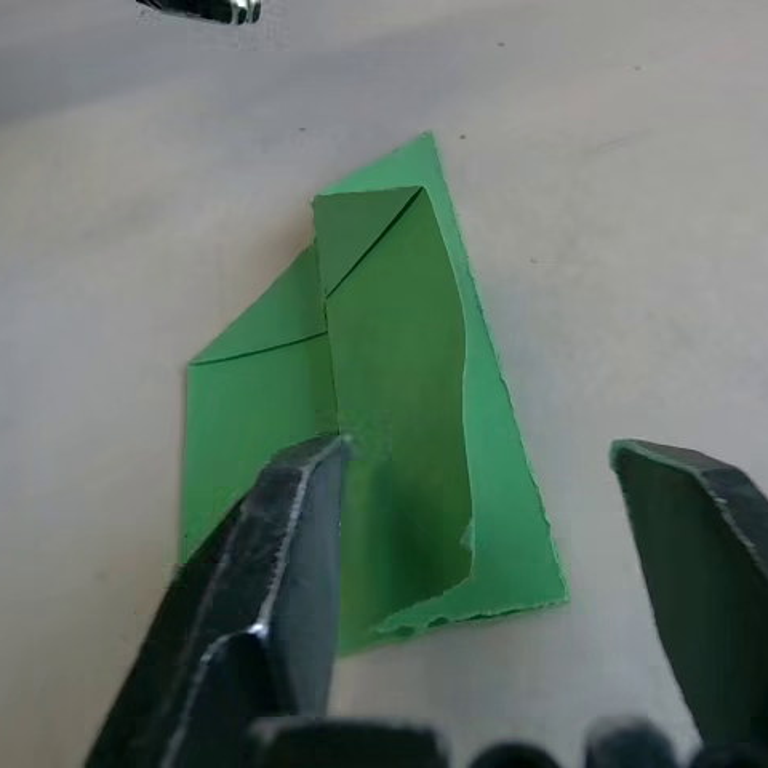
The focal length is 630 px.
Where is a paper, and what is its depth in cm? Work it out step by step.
Location: (367, 344)
Edges: (185, 460), (498, 366)
Apparent span = √((498 − 185)² + (460 − 366)²) = 327 px
Real span ≈ 7.4 cm
Depth = focal length × real span / apparent span = 630 × 7.4 / 327 = 14.3 cm
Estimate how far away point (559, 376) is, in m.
0.138
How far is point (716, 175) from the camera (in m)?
0.165
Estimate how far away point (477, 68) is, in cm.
20.3
